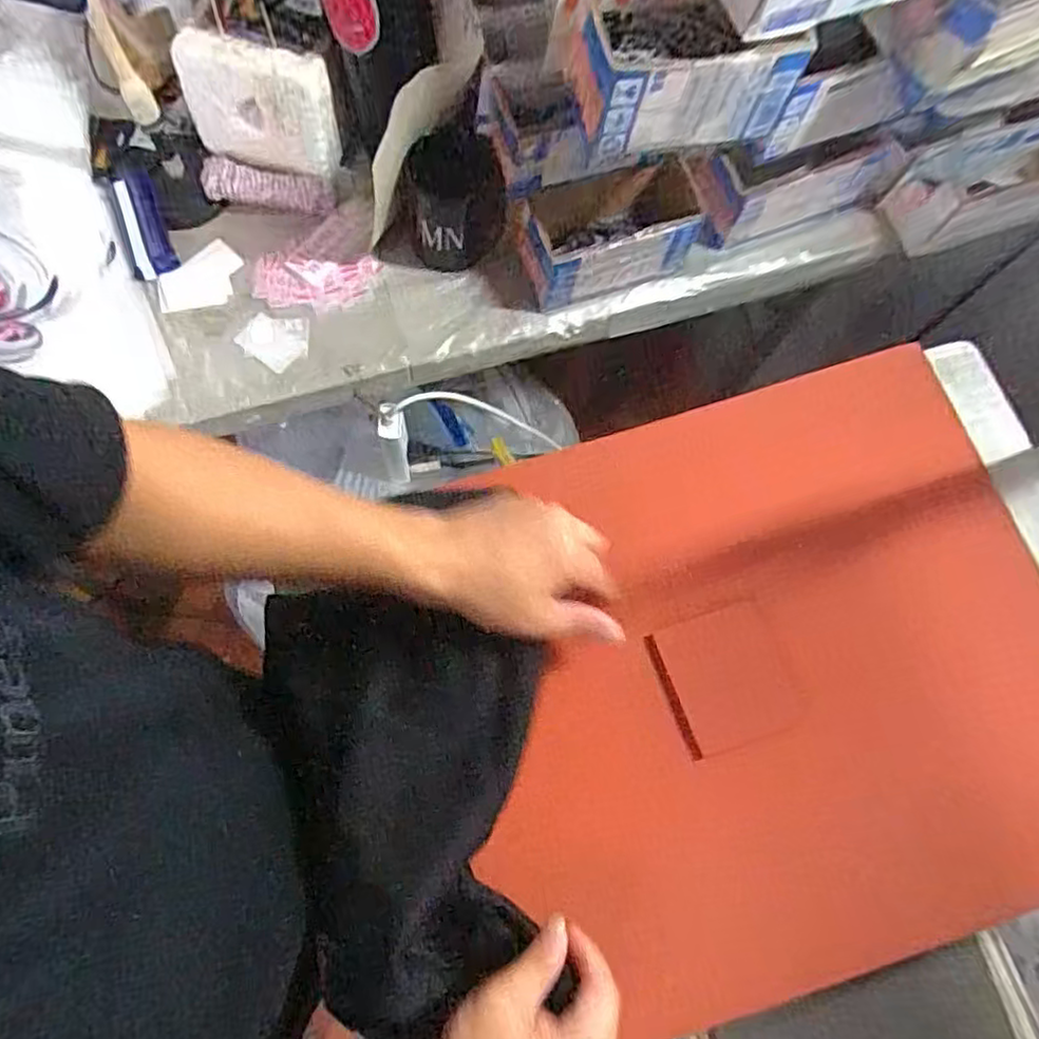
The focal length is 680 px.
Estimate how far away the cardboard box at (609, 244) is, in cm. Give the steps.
Edges: (518, 256), (700, 204)
Real span ≈ 18.7 cm
Apparent span = √((700 − 518)² + (256 − 204)²) = 189 px
Distance from the camera = focal length × real span ÷ apparent span = 680 × 18.7 ÷ 189 = 67.3 cm
